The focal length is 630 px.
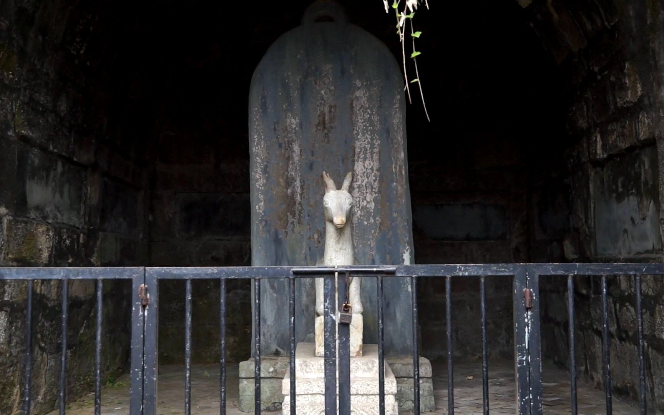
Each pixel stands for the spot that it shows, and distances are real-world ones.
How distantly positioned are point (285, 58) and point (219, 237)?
2472 millimetres

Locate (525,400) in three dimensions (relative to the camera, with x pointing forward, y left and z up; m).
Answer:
(2.68, -0.82, -0.83)

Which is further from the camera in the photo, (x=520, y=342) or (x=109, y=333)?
(x=109, y=333)

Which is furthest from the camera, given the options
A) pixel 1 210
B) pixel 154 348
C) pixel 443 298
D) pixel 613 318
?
pixel 443 298

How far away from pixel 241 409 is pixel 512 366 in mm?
2965

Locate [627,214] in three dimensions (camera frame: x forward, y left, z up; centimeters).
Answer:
(427, -201, -5)

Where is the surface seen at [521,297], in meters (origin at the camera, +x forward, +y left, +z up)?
(2.72, -0.82, -0.39)

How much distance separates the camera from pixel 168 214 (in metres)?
6.57

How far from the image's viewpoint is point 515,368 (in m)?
2.70

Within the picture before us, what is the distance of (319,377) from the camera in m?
3.50

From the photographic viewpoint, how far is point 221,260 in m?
6.52

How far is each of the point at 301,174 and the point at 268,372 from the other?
142 centimetres

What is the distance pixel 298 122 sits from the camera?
468cm

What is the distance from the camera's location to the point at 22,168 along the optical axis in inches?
154

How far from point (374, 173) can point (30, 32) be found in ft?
7.99

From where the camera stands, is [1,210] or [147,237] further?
[147,237]

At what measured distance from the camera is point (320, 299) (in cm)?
383

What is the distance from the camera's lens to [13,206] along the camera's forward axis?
3777mm

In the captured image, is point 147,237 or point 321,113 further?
point 147,237

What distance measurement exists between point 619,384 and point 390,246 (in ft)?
6.19

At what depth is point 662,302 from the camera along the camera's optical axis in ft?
12.3

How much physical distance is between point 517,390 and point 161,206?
4718mm

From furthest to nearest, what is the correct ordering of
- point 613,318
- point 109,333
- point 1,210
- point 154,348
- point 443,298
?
point 443,298 → point 109,333 → point 613,318 → point 1,210 → point 154,348
